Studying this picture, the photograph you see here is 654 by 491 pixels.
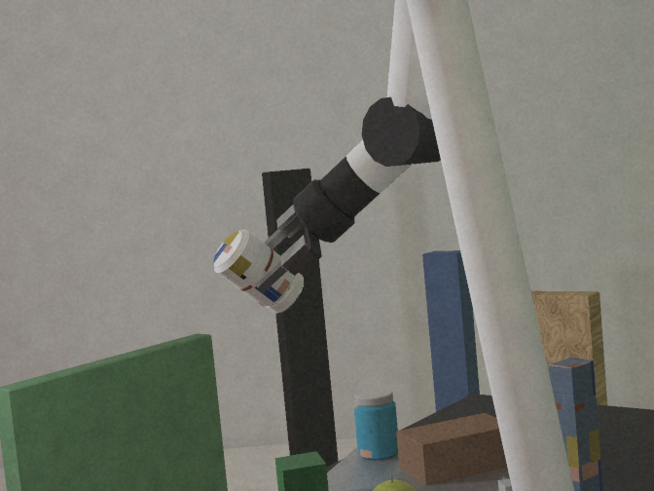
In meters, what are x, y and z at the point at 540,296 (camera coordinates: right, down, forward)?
(0.598, 0.143, 2.566)

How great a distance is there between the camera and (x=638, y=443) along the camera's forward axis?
1.468 meters

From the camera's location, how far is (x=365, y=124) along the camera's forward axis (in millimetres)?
982

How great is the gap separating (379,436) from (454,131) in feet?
2.497

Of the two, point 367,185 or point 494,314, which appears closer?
point 494,314

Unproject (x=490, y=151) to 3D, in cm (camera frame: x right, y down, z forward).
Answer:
(15.4, -8.8, 85.8)

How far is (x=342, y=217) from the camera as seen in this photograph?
100.8 cm

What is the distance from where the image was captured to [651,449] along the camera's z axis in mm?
1435

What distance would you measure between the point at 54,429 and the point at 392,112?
5.193 ft

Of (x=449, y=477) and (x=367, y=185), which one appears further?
(x=449, y=477)

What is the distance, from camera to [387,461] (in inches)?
58.81

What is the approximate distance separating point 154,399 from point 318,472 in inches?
49.73

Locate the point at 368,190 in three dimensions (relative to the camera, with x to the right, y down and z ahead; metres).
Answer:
(0.045, -0.060, 0.997)

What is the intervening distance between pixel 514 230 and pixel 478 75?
0.491 feet

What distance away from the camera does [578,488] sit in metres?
1.216

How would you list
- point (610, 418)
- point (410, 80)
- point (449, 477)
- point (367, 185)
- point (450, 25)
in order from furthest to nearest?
point (610, 418)
point (449, 477)
point (367, 185)
point (410, 80)
point (450, 25)

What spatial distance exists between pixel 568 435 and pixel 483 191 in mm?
505

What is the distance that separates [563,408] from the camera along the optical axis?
1.219 metres

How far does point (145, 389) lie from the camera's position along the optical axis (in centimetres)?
245.9

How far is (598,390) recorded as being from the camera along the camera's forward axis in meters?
2.516

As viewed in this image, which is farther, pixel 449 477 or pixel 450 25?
pixel 449 477

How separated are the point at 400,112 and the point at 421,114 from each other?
0.022 metres

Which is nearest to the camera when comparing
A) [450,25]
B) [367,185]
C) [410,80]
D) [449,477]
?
[450,25]
